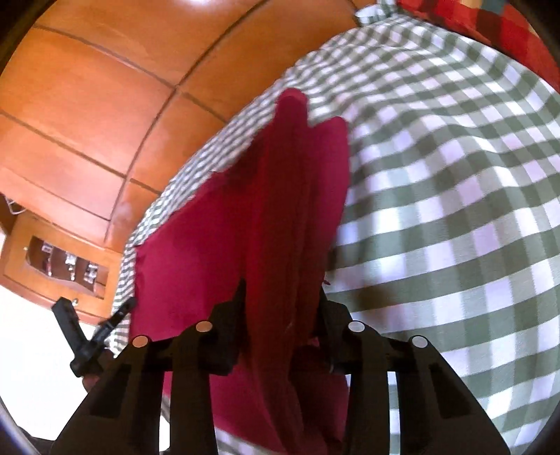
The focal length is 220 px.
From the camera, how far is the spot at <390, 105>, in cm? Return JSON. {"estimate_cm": 14}
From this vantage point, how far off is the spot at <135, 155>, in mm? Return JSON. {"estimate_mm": 518}
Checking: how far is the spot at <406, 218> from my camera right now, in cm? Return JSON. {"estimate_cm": 11}
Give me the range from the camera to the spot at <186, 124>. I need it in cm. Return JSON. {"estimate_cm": 46}
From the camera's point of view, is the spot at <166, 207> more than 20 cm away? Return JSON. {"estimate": true}
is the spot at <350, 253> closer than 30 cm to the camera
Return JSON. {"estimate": true}
